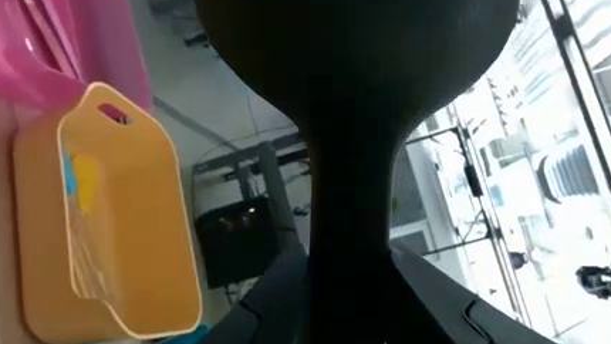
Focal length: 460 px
What's the range from the camera to the point at (269, 302)?
(A) 13 cm (B) 7 cm
(B) 7 cm
Give the depth of the point at (581, 97) relative to the camera.
(A) 326 cm (B) 171 cm
(A) 326 cm
Does the point at (594, 294) fall at a range of less than 200 cm from the camera?
(A) No (B) Yes
(A) No
What is the distance between the point at (581, 97) and the point at (525, 88), measured point to point?
(A) 20 cm (B) 45 cm (C) 30 cm (D) 14 cm
(B) 45 cm
How much greater is the camera distance to the point at (246, 188) than to the point at (103, 2)?
(A) 442 cm (B) 292 cm
(B) 292 cm
